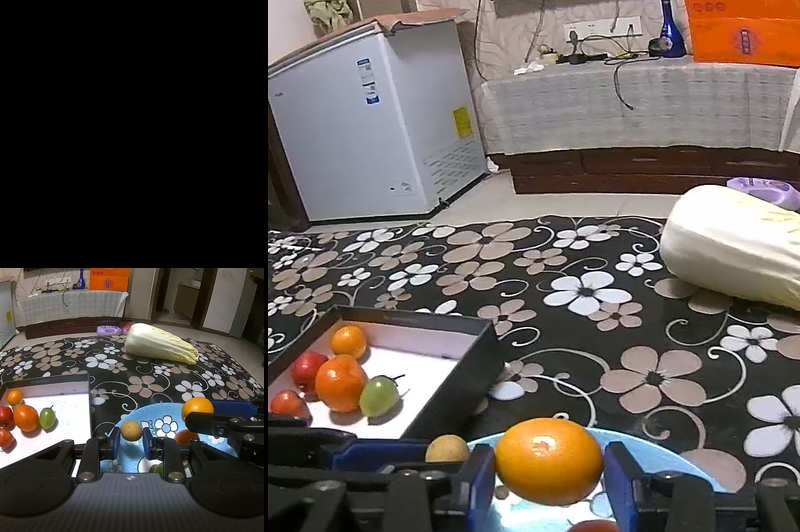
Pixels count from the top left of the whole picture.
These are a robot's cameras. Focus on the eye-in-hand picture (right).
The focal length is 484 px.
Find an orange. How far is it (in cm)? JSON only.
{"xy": [549, 461], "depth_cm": 14.3}
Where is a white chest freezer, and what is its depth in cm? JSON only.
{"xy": [377, 127], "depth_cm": 175.3}
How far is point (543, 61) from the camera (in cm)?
188.4
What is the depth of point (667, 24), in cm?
153.9
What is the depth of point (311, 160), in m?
1.986
